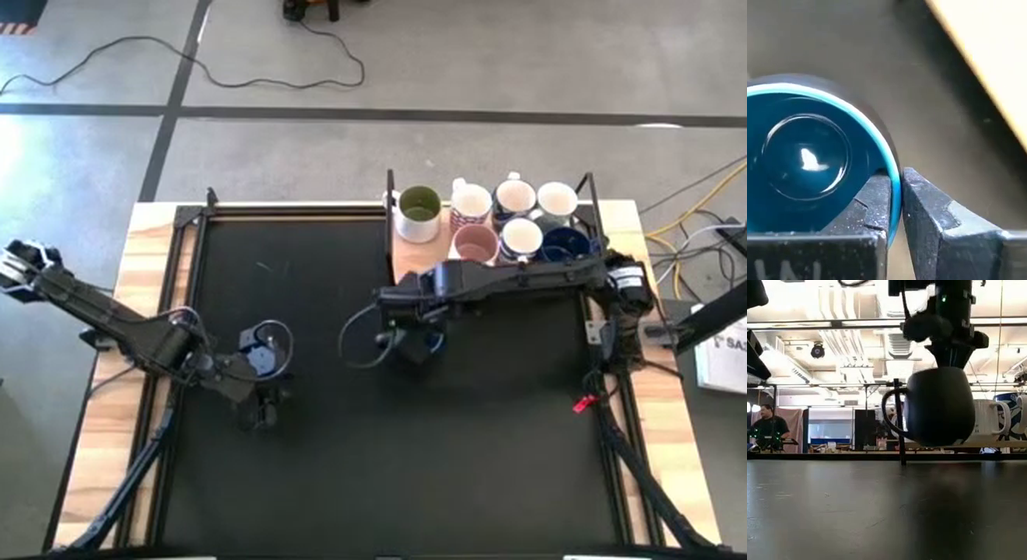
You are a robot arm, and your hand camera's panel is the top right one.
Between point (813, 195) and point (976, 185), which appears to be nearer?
point (813, 195)

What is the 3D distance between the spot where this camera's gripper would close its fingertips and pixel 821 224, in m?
0.054

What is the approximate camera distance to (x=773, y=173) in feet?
0.470

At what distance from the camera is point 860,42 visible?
0.226m

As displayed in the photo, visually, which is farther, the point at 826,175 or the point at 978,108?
the point at 978,108

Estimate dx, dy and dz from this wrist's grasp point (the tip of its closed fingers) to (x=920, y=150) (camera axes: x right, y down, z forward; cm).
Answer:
(2.7, -0.8, 14.5)

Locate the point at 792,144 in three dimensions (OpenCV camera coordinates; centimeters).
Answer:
(-5.5, 0.2, 14.5)

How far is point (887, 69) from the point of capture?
0.235m

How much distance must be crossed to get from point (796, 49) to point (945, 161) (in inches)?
7.00

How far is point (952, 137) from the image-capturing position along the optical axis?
261 mm

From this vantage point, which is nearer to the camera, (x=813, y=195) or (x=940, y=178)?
(x=813, y=195)

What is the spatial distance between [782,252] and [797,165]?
0.392ft

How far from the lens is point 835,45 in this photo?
221 millimetres

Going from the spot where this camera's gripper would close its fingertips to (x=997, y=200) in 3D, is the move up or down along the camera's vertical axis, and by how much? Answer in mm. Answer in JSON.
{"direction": "down", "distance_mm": 49}

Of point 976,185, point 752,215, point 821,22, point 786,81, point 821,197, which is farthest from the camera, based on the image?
point 976,185

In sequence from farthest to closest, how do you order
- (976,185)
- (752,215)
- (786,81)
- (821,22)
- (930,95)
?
(976,185) > (930,95) > (821,22) > (752,215) > (786,81)

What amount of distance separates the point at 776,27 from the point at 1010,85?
20.3 centimetres

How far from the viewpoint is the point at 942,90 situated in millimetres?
252

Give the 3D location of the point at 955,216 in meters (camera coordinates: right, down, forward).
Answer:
(0.018, 0.020, 0.066)

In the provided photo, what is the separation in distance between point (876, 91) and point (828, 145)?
102mm

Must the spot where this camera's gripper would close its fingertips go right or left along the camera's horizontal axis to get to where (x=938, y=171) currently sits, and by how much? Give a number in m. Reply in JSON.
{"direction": "right", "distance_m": 0.047}

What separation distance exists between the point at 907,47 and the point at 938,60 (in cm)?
3.3

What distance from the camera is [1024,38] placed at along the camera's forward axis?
0.213 m

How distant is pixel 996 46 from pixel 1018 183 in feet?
0.526

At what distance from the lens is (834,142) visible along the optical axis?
0.149 metres

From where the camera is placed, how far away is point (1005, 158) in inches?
11.03

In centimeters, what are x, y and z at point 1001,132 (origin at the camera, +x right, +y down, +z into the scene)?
(12.3, -0.8, 27.5)
